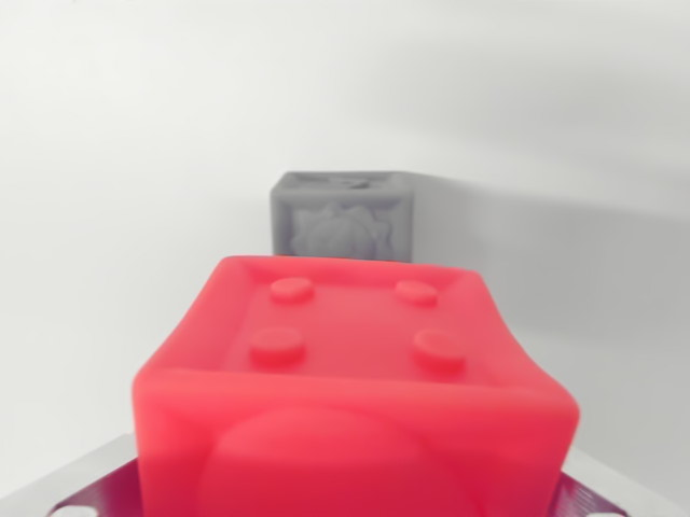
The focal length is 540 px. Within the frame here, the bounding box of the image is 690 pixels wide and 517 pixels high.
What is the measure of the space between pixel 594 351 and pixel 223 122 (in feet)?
0.685

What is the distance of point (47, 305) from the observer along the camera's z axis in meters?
0.268

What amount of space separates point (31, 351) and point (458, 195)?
224mm

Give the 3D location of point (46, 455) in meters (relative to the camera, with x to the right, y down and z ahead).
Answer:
(-0.163, 0.104, 0.293)

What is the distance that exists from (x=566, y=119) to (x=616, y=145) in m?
0.026

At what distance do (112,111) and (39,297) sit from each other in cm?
9.9

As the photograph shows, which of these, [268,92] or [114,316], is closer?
[268,92]

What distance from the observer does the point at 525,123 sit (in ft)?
0.792

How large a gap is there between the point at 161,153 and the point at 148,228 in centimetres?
3.6

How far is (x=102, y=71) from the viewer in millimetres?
237

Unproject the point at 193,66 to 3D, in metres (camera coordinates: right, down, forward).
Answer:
(-0.069, -0.084, 0.236)

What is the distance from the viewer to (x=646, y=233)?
0.835ft

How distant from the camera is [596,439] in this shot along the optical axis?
11.28 inches

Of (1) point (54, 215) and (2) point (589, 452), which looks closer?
(1) point (54, 215)

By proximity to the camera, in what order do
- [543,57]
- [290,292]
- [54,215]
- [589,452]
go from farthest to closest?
[589,452] → [54,215] → [543,57] → [290,292]

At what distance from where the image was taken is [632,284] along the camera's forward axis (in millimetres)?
262

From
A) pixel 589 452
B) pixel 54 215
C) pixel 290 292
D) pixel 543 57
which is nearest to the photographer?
pixel 290 292

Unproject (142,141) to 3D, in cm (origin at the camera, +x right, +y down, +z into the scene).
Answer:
(-9.4, -5.3, 24.6)

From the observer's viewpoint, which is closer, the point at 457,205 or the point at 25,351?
the point at 457,205

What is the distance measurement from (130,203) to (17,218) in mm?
54

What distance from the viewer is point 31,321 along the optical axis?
271 mm

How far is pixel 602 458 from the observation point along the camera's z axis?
0.290m

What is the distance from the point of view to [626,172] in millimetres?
247
